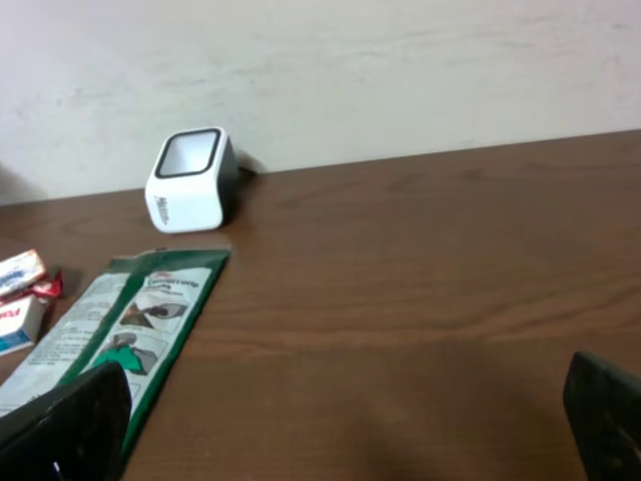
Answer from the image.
Please report the distance between the lens and pixel <313, 249>.
1. 29.3 centimeters
2. 44.5 centimeters
3. 102.2 centimeters
4. 67.4 centimeters
Answer: 2.
How far is pixel <321, 349> located from pixel <533, 440>?
1. 1.8 centimeters
2. 3.6 centimeters
3. 15.2 centimeters
4. 7.4 centimeters
Answer: 3.
pixel <533, 440> vs pixel <24, 56>, which is further away
1. pixel <533, 440>
2. pixel <24, 56>
Answer: 2.
please estimate depth for pixel <419, 191>
1. 86.3 centimeters
2. 50.7 centimeters
Answer: 2.
Need depth of pixel <386, 314> from the camera.
1. 34.5 centimeters
2. 69.9 centimeters
3. 286.9 centimeters
4. 141.6 centimeters
Answer: 1.
camera to pixel <321, 349> distance pls
1. 56.0 centimeters
2. 32.6 centimeters
3. 96.1 centimeters
4. 165.0 centimeters
Answer: 2.
What's the camera's distance to pixel <4, 58>?
1. 33.0 centimeters
2. 58.7 centimeters
Answer: 2.
Q: distance between pixel <24, 56> and pixel <4, 58>?
1. 4.1 centimeters
2. 5.9 centimeters
3. 2.9 centimeters
4. 8.5 centimeters
Answer: 3.
